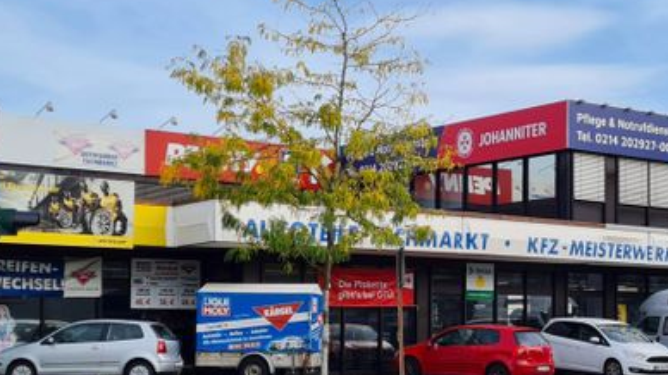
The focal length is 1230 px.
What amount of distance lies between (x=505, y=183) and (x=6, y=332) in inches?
655

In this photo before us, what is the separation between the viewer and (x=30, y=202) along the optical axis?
1065 inches

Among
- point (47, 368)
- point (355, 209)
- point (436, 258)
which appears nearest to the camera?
point (355, 209)

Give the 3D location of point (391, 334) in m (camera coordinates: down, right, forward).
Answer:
(3.94, 1.54, 32.97)

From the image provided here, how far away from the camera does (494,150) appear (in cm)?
3840

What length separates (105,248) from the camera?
29.0 meters

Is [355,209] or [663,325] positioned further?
[663,325]

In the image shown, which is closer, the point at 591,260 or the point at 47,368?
the point at 47,368

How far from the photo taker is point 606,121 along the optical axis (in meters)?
36.7

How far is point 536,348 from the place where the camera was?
28.5 meters

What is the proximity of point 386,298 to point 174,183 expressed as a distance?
46.5ft

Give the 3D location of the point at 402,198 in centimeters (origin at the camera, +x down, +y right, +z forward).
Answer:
(17, 101, 1826)

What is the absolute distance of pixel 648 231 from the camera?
119 feet

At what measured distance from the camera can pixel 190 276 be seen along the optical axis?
3101 cm

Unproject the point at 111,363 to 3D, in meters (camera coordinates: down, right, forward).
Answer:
(3.75, -4.74, 26.56)

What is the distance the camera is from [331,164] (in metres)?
18.5

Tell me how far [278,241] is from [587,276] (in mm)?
21135

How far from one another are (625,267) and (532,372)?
10.5m

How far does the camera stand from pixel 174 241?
2906cm

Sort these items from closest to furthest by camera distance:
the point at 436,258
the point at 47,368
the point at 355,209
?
the point at 355,209 → the point at 47,368 → the point at 436,258

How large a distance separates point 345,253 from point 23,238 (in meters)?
11.2

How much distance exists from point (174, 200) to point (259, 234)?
1217cm

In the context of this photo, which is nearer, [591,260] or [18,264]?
[18,264]
